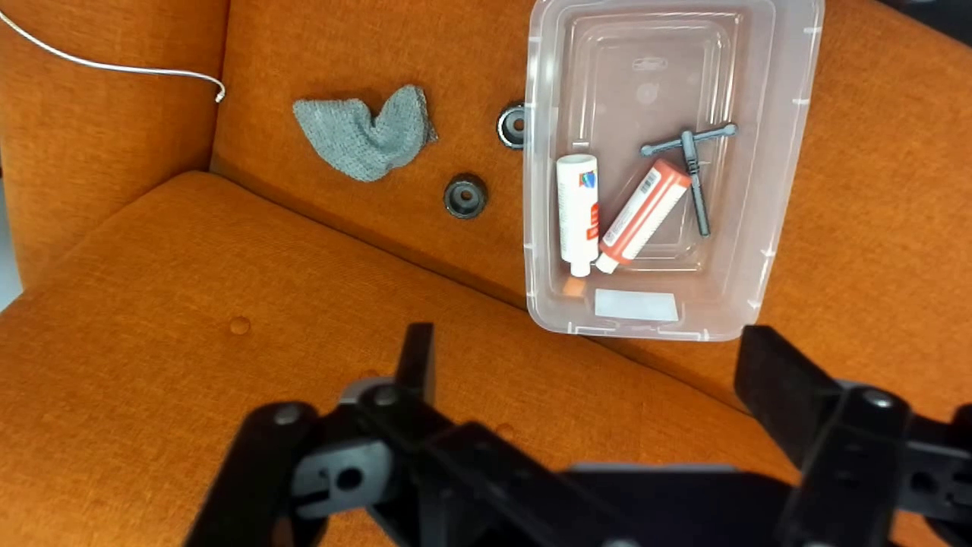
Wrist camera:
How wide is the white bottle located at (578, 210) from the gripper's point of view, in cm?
5.3 cm

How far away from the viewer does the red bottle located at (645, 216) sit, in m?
0.725 m

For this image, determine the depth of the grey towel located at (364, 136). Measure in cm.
72.1 cm

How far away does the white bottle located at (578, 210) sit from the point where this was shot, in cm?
73.9 cm

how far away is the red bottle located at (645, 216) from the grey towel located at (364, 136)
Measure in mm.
379 mm

